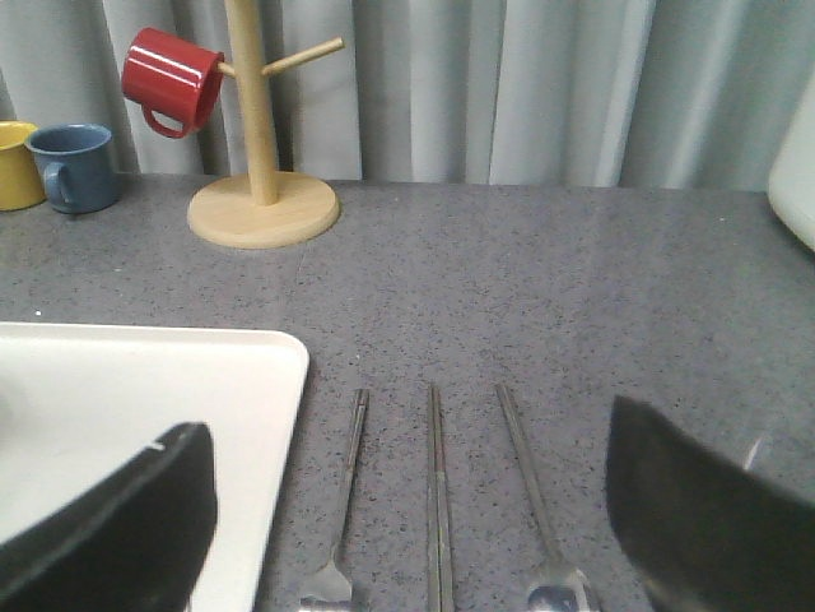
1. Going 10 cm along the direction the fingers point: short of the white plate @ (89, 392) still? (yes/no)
Yes
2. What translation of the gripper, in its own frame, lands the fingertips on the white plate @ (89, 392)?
21.4 cm to the left, 13.9 cm down, 27.1 cm forward
